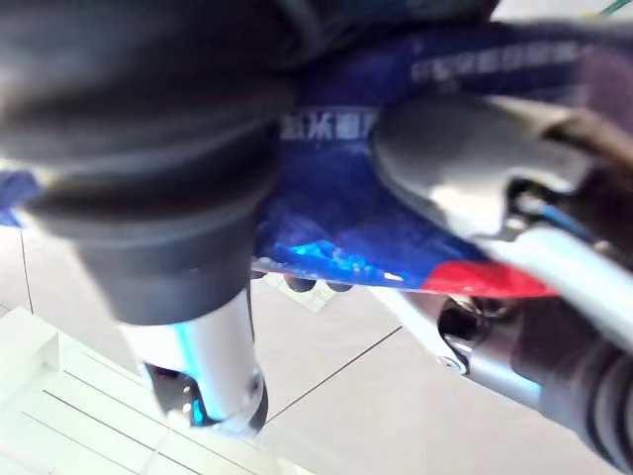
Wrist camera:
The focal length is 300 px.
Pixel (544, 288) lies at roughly 9.5 centimetres from the camera.
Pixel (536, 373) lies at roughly 18.9 centimetres from the camera.
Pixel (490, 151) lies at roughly 6.3 centimetres from the camera.
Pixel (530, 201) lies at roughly 6.4 centimetres from the camera.
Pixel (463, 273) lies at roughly 9.7 centimetres from the camera.
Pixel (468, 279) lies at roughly 9.7 centimetres from the camera.
